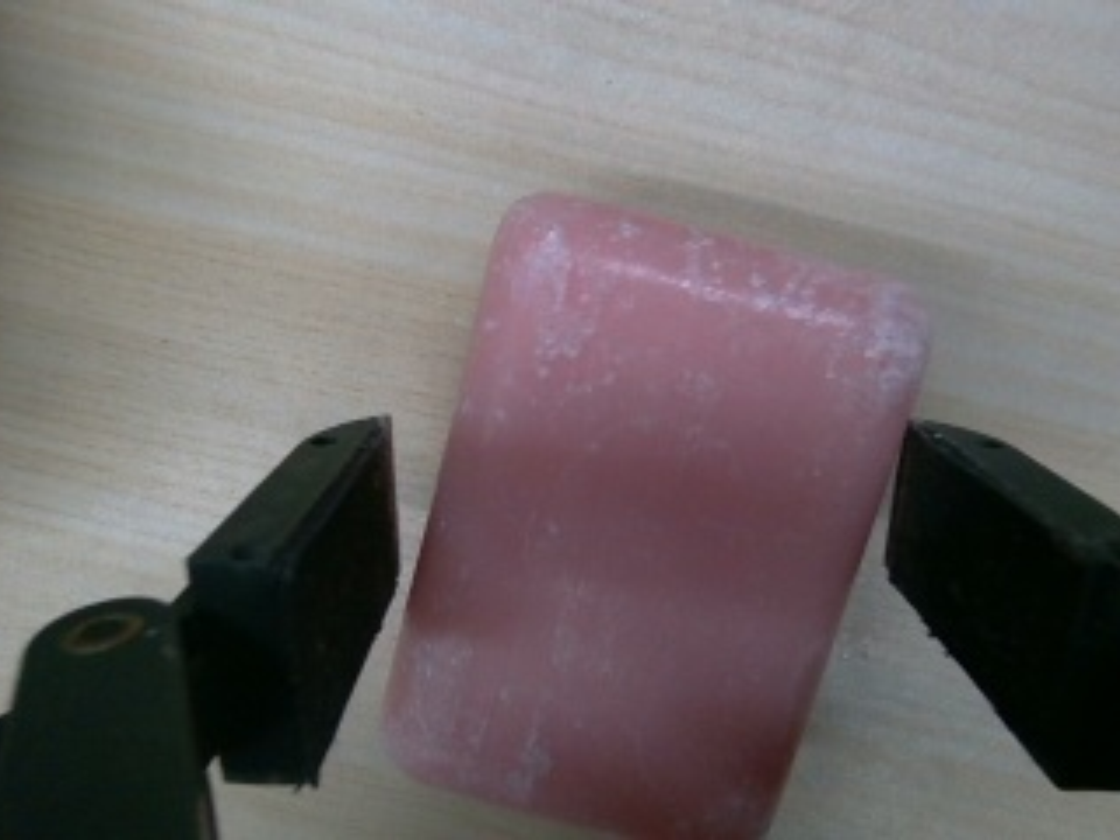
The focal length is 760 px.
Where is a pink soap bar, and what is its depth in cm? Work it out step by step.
Position in the image: (694, 376)
Edge pixels: (441, 475), (848, 580)
Size in the image = sqrt((848 - 441)^2 + (580 - 475)^2) = 420 px
True size ≈ 4.7 cm
Depth = focal length * true size / size in the image = 760 * 4.7 / 420 = 8.5 cm
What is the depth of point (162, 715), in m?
0.053
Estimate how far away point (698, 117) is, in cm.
11.1
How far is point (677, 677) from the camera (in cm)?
8.3
